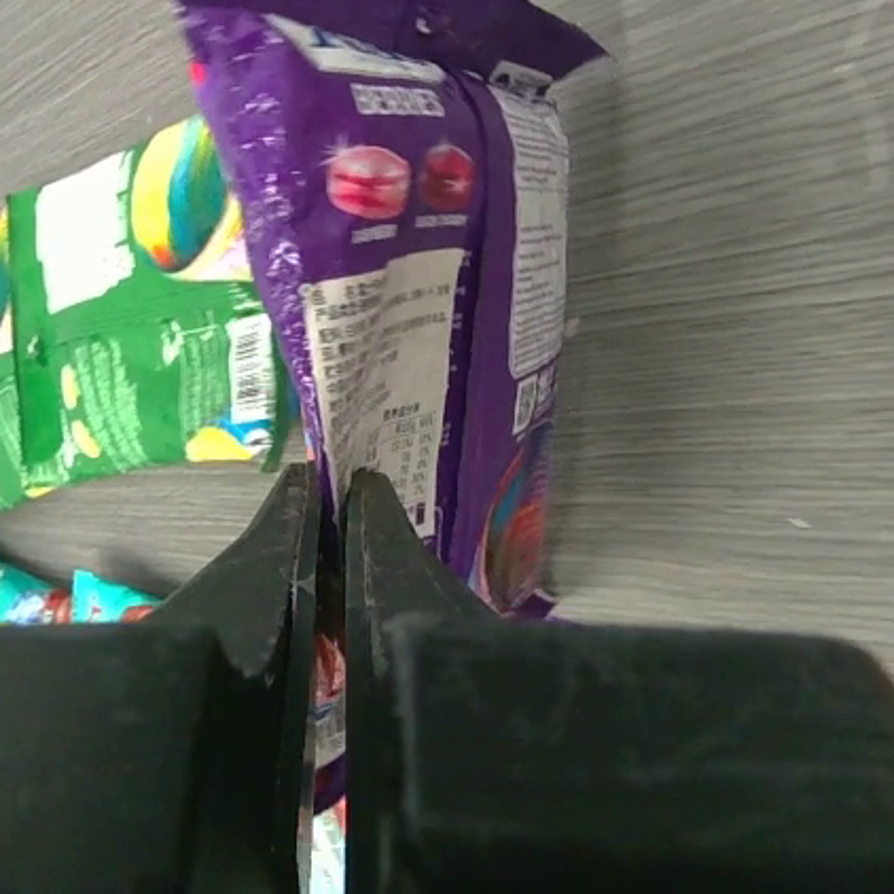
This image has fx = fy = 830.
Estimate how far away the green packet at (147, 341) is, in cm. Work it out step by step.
Actual span ≈ 12.1 cm
Edge pixels: (130, 150), (158, 463)
Apparent span = √((158 − 130)² + (463 − 150)²) = 314 px
Depth = focal length × actual span ÷ apparent span = 830 × 12.1 ÷ 314 = 32.0 cm
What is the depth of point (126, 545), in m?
0.392
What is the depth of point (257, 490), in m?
0.327
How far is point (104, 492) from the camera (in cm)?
39.7
